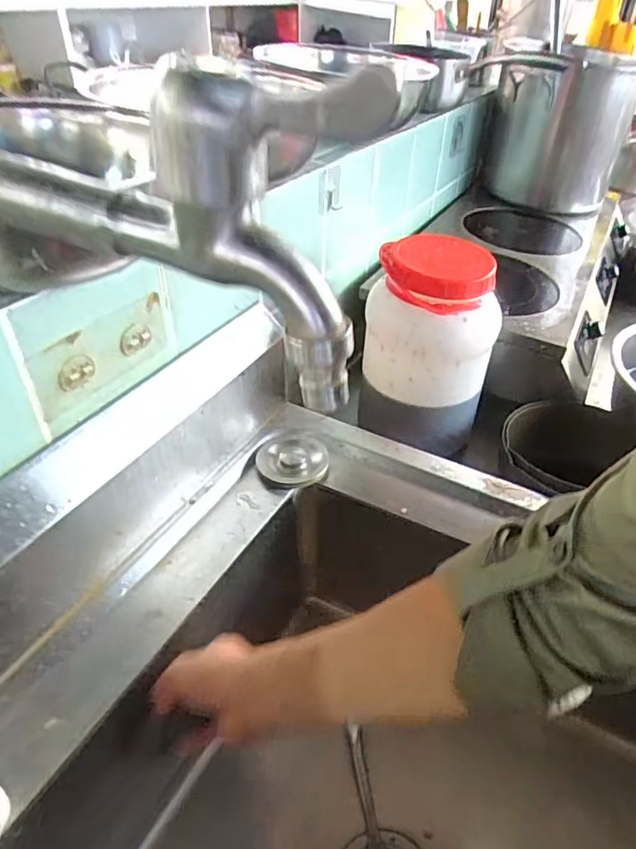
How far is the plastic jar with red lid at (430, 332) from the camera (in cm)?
74.5
